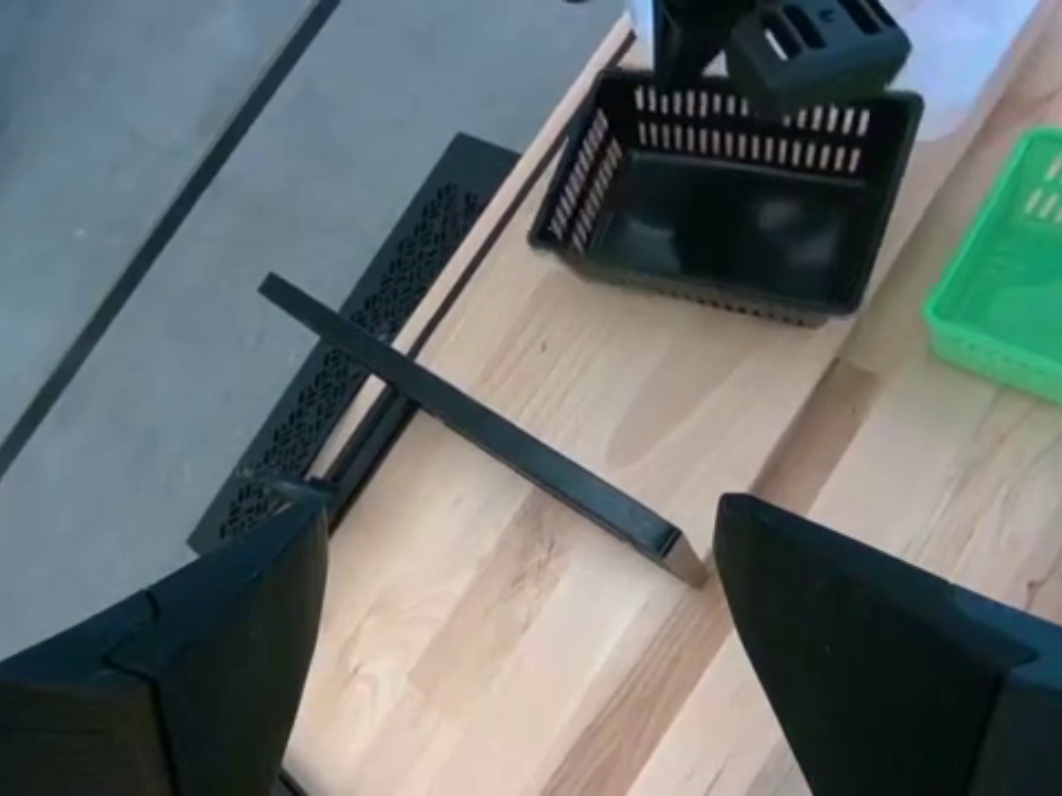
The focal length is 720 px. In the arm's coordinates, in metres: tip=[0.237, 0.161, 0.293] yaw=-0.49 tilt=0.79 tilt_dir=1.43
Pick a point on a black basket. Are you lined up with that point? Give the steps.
Black basket: pixel (733, 211)
Where the gripper would land if lowered vertically: (665, 645)
Offset right in the image ~ 0.065 m
Offset up in the image ~ 0.226 m
Image right, in the arm's axes = (cos(yaw), sin(yaw)) = (cos(-0.49), sin(-0.49)) = (0.882, -0.471)
Image up, in the arm's axes = (-sin(yaw), cos(yaw)) = (0.471, 0.882)
Move = offset right * image right + offset up * image up = 0.065 * (0.882, -0.471) + 0.226 * (0.471, 0.882) = (0.164, 0.169) m
New position = tip + move = (0.237, 0.161) + (0.164, 0.169) = (0.401, 0.330) m
Length of the move = sqrt(0.164**2 + 0.169**2) = 0.235 m
Lined up (within 0.02 m)? 0.235 >= 0.02, so no
